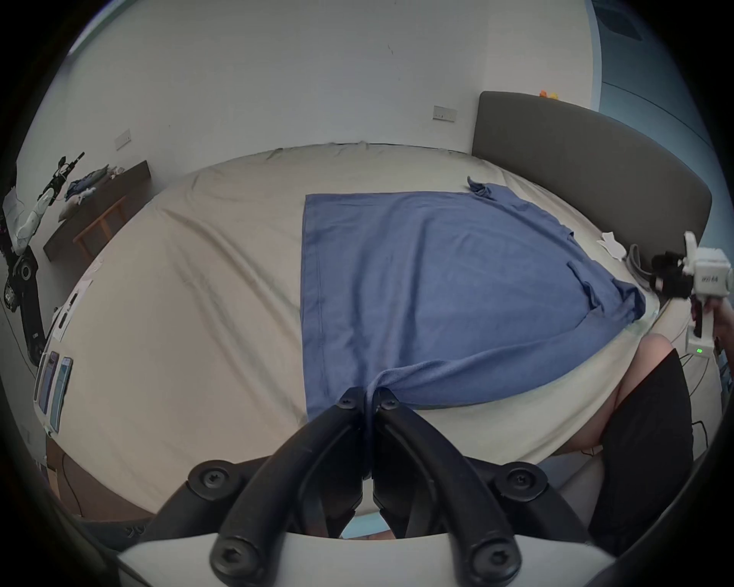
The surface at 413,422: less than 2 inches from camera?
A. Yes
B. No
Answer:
B
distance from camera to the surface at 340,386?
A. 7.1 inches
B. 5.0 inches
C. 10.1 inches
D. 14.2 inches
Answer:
A
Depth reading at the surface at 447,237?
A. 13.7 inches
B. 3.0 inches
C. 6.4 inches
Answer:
A
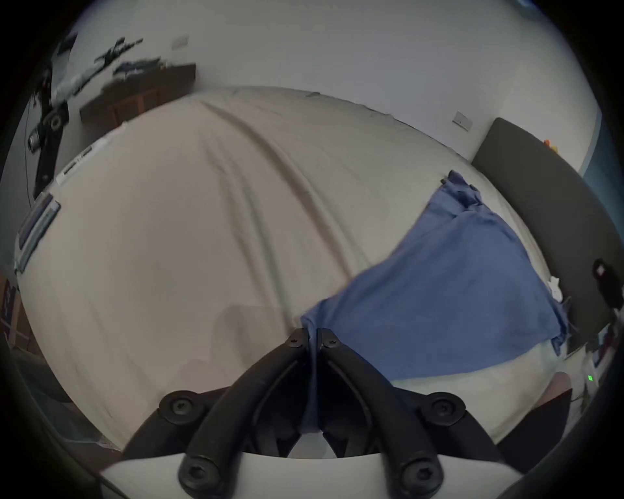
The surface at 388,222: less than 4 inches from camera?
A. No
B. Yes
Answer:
A
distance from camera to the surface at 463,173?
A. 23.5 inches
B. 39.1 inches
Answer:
A
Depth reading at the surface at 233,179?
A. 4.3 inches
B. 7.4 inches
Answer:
B
